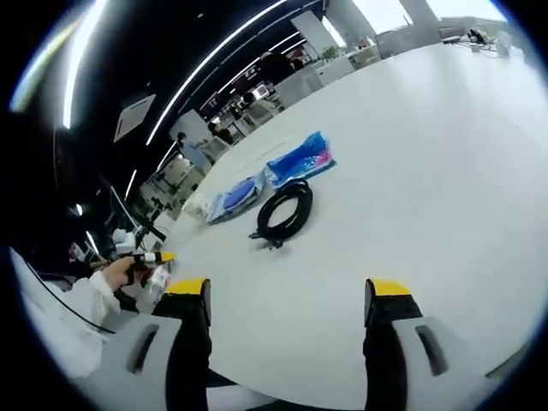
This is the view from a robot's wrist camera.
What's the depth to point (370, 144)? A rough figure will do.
26 cm.
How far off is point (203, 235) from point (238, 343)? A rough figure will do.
34 cm.
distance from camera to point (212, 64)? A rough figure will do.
388 cm.
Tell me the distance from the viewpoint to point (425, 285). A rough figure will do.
9 cm.
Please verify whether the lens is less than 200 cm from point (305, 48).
No.
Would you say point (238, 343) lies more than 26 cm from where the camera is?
No.
